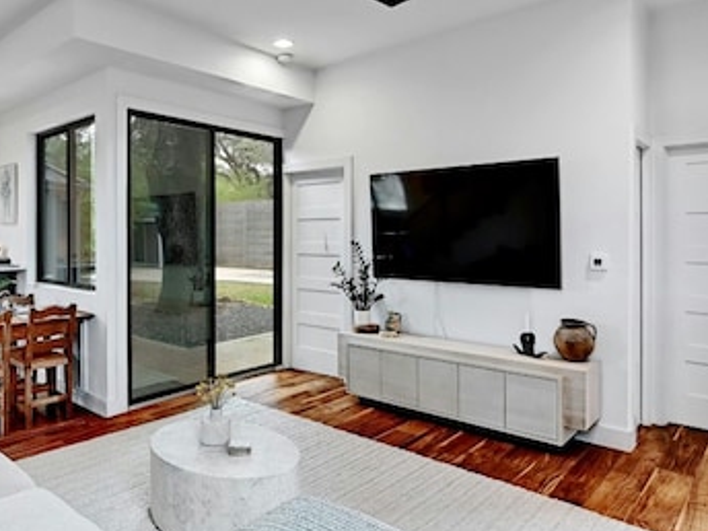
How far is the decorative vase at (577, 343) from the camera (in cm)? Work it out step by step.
Endpoints: (575, 318), (575, 362)
Actual size ≈ 27.6 cm
Apparent size = 362 - 318 = 44 px
Focal length ≈ 580 px
Distance = focal length · actual size / apparent size = 580 · 27.6 / 44 = 363.8 cm
